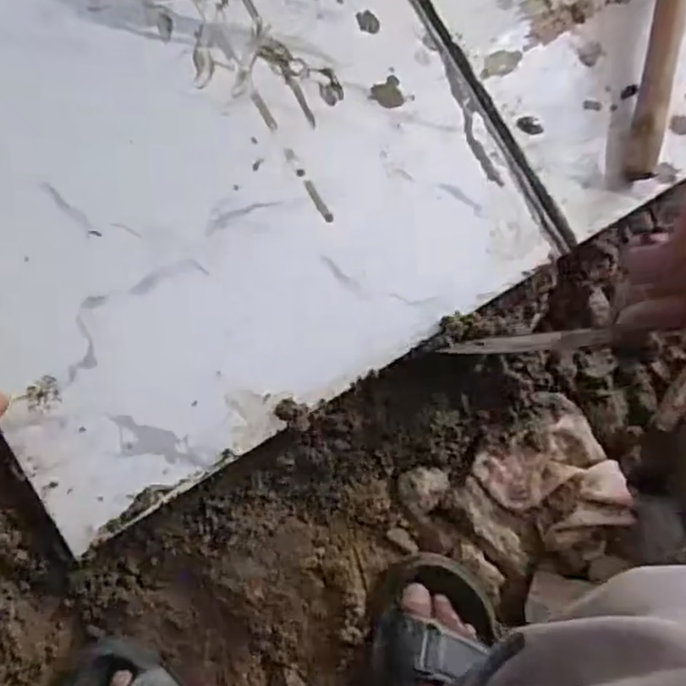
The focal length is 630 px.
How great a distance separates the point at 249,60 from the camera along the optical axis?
1.776 feet

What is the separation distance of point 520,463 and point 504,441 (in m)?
0.023

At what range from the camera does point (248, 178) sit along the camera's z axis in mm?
533

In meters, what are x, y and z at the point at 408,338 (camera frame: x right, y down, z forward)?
(0.053, -0.004, 0.556)

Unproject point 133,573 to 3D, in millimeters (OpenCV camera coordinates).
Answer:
(-178, 195, 509)

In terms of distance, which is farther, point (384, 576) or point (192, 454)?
point (384, 576)

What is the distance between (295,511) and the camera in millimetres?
542

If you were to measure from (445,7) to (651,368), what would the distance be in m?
0.383

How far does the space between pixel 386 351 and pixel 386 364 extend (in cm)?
1.1

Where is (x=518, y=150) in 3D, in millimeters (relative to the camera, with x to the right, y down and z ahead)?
(153, -173, 597)

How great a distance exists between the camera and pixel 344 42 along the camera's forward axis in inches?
22.26

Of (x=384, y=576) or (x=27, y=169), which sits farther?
(x=384, y=576)

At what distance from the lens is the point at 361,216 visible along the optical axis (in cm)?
55.5

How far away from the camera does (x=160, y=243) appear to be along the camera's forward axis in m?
0.511

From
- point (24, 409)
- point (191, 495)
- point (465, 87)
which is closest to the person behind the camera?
point (24, 409)

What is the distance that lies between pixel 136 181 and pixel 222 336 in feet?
0.491

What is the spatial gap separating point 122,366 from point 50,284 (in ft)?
0.292

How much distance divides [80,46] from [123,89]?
0.163 feet

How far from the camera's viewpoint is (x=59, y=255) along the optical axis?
0.486 meters

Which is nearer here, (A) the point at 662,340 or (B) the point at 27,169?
(B) the point at 27,169

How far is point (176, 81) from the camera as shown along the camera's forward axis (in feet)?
1.717

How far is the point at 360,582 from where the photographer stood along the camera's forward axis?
1.802 feet

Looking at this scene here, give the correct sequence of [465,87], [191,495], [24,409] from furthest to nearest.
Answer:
[465,87]
[191,495]
[24,409]
